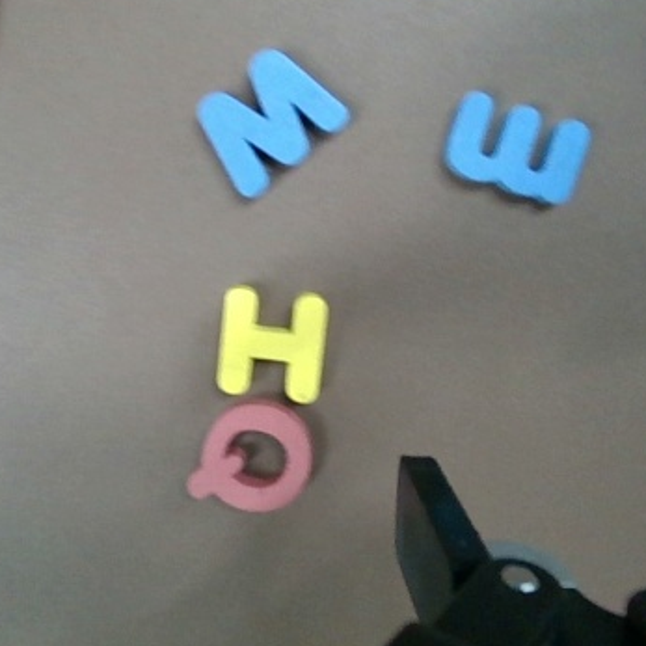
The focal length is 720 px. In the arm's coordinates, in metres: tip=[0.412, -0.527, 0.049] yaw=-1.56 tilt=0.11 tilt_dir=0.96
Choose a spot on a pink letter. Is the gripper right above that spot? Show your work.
Pink letter: pixel (222, 479)
Going straight down, the gripper lands at: (212, 423)
Error right in the picture ≈ 0.003 m
Error up in the picture ≈ -0.017 m
Picture right, in the arm's axes = (cos(yaw), sin(yaw)) = (cos(-1.56), sin(-1.56)) = (0.011, -1.000)
Picture up, in the arm's axes = (-sin(yaw), cos(yaw)) = (1.000, 0.011)
Move = error right * picture right + error up * picture up = 0.003 * (0.011, -1.000) + (-0.017) * (1.000, 0.011) = (-0.017, -0.003) m
New position = tip + move = (0.412, -0.527) + (-0.017, -0.003) = (0.395, -0.530) m
Length of the move = sqrt((-0.017)^2 + (-0.003)^2) = 0.017 m
Lined up (within 0.02 m)? 0.017 < 0.02, so yes
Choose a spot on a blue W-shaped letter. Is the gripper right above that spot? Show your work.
Blue W-shaped letter: pixel (289, 94)
Going straight down, the gripper lands at: (212, 423)
Error right in the picture ≈ 0.024 m
Error up in the picture ≈ 0.097 m
Picture right, in the arm's axes = (cos(yaw), sin(yaw)) = (cos(-1.56), sin(-1.56)) = (0.011, -1.000)
Picture up, in the arm's axes = (-sin(yaw), cos(yaw)) = (1.000, 0.011)
Move = error right * picture right + error up * picture up = 0.024 * (0.011, -1.000) + 0.097 * (1.000, 0.011) = (0.097, -0.023) m
New position = tip + move = (0.412, -0.527) + (0.097, -0.023) = (0.509, -0.550) m
Length of the move = sqrt(0.097^2 + (-0.023)^2) = 0.100 m
Lined up (within 0.02 m)? 0.100 >= 0.02, so no
